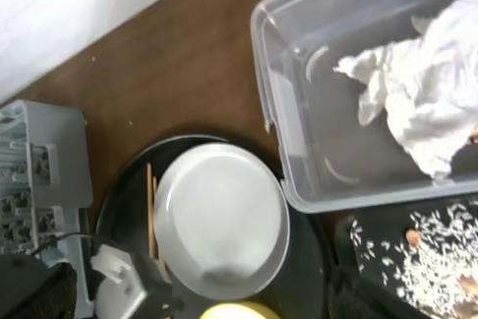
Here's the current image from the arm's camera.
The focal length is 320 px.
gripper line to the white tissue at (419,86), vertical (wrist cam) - Up 1.9 centimeters
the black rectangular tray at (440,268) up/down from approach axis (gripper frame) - Down 13.2 centimeters
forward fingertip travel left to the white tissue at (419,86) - 20.1 centimeters
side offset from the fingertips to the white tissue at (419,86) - Right 18.4 centimeters
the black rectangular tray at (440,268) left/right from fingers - Right 21.3 centimeters
